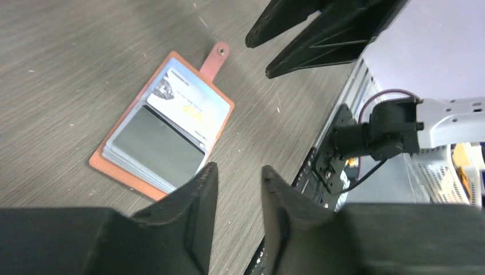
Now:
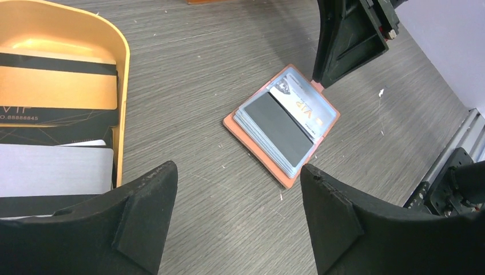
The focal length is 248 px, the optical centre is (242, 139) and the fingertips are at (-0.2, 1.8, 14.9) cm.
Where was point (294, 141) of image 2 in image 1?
[181, 160]
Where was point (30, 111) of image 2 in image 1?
out of view
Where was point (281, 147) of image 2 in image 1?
[165, 174]
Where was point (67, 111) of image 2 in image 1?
out of view
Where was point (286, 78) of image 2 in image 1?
[168, 77]
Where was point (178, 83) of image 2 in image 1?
[5, 126]
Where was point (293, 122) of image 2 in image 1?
[179, 135]
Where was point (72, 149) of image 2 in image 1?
out of view
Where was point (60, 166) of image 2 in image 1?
out of view
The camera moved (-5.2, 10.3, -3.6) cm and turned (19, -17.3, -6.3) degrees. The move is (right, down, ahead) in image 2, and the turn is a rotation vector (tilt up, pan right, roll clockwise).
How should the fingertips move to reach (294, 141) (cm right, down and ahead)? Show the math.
Match in image 1: (181, 160)
Lens distortion: small
Corrected for the turn = (181, 160) rotated by (-19, 17.3, 6.3) degrees = (249, 244)
Parallax in y = 244 - 141 = 103 px
Pixels from centre = 244 - 139 = 105 px
Depth = (focal length * move down - pixels from centre * move ahead) / parallax = (248 * 10.3 - 105 * (-3.6)) / 103 = (2554.4 - (-378)) / 103 = 2932.4 / 103 = 28.5 cm
Right of the camera = (x - centre x) * depth / focal length = (294 - 242) * 28.5 / 248 = 6.0 cm
Down from the camera = (y - centre y) * depth / focal length = (141 - 139) * 28.5 / 248 = 0.2 cm
Offset = (right, down, depth) - fingertips = (6.0, 0.2, 28.5) - (-0.2, 1.8, 14.9) = (6.2, -1.6, 13.6) cm
Would the fingertips close on that exact spot? no
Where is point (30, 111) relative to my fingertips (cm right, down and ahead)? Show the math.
Match in image 1: out of view, so can't triangulate
Estimated depth: about 18.5 cm
Right of the camera: about -16.1 cm
Down from the camera: about -2.1 cm
Offset = (right, down, depth) - fingertips = (-16.1, -2.1, 18.5) - (-0.2, 1.8, 14.9) = (-15.9, -3.9, 3.6) cm
Would the fingertips close on that exact spot? no
